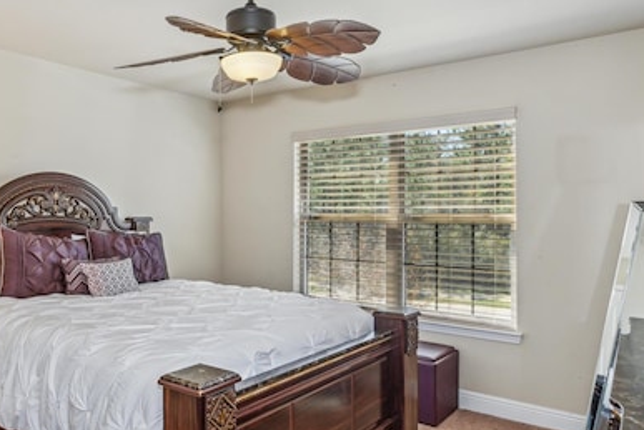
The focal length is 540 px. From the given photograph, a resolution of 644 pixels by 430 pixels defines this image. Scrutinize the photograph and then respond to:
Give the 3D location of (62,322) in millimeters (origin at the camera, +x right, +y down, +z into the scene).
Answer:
(-1288, 532, 2551)

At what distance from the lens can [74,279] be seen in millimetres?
3380

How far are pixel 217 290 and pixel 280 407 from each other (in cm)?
159

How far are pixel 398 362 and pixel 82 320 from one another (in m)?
1.69

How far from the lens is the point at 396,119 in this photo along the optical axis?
14.4 feet

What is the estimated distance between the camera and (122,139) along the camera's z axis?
4483mm

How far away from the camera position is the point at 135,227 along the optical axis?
4416 mm

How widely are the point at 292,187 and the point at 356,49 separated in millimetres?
2609

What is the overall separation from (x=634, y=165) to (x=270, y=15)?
2493 millimetres

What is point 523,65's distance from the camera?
12.8ft

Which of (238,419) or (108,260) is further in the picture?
(108,260)

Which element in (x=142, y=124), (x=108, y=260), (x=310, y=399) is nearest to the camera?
(x=310, y=399)

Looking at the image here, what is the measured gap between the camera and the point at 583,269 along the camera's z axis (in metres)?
3.70

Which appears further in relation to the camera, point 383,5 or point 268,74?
point 383,5

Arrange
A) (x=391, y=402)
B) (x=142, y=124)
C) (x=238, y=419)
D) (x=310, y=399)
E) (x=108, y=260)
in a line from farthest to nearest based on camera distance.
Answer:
(x=142, y=124) → (x=108, y=260) → (x=391, y=402) → (x=310, y=399) → (x=238, y=419)

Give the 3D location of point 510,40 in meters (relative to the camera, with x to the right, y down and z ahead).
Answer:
(1.24, -1.16, 3.69)

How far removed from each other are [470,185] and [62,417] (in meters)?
3.12

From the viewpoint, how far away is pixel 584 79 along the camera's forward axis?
12.1 feet

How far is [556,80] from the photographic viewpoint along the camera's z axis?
379cm

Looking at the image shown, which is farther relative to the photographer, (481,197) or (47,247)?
(481,197)

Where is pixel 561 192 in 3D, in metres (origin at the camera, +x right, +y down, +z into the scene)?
(1.60, -0.15, 3.78)

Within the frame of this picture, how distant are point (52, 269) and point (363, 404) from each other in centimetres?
216

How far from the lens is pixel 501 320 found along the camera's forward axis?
13.2 ft
